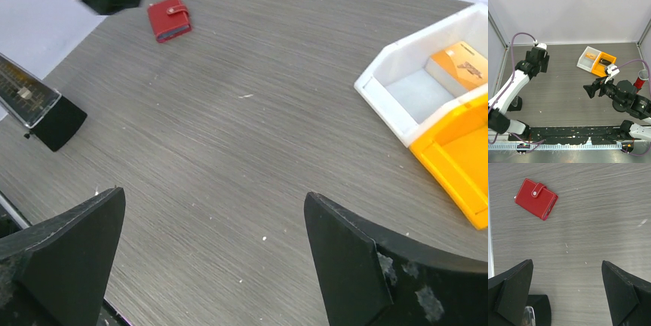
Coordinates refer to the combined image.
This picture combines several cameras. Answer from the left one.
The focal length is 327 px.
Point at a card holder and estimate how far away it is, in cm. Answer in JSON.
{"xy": [167, 18], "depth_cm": 66.5}
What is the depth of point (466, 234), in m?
0.379
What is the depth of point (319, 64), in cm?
54.5
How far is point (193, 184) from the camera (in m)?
0.494
